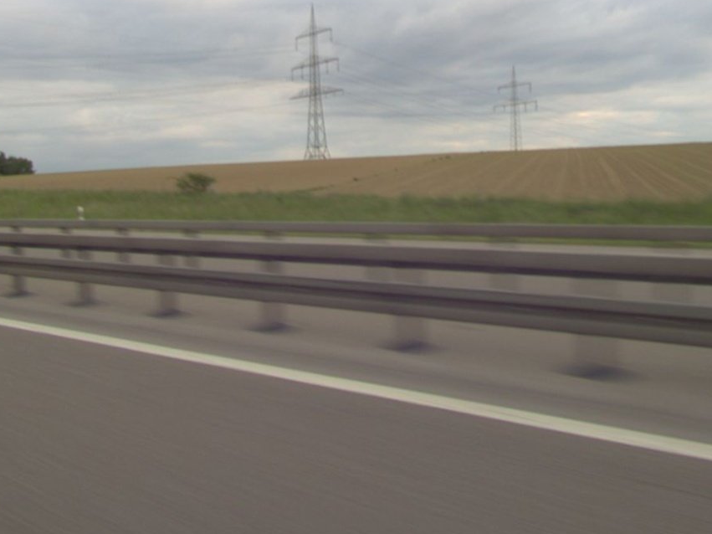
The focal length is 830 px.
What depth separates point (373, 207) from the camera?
37883mm

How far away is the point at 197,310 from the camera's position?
11.4 metres

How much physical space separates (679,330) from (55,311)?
859cm

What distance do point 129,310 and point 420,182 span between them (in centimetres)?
6878

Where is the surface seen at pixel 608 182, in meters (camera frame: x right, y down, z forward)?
(21.35, -7.07, 70.82)

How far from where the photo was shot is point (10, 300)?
43.5 feet

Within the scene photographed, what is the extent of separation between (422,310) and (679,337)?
234 centimetres

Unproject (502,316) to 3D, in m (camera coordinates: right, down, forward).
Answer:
(1.26, 0.41, 7.27)

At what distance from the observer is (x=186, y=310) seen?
11493 millimetres

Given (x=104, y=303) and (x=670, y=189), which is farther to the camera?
(x=670, y=189)

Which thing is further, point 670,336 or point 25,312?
point 25,312

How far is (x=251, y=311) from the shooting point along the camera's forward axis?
11.2m

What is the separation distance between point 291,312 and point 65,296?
4.51 meters

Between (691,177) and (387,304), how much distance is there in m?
67.4

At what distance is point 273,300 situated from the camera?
360 inches

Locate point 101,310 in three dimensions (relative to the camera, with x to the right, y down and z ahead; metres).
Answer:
(-3.58, 0.59, 11.76)

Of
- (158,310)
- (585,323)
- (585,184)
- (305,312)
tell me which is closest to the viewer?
(585,323)

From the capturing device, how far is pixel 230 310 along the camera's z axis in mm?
11298

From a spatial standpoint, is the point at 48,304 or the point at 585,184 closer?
the point at 48,304

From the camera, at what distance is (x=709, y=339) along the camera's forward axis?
20.4 feet

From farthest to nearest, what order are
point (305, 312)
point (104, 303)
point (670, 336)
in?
1. point (104, 303)
2. point (305, 312)
3. point (670, 336)

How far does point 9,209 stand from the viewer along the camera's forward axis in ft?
184

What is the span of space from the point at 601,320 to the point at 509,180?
74482 mm
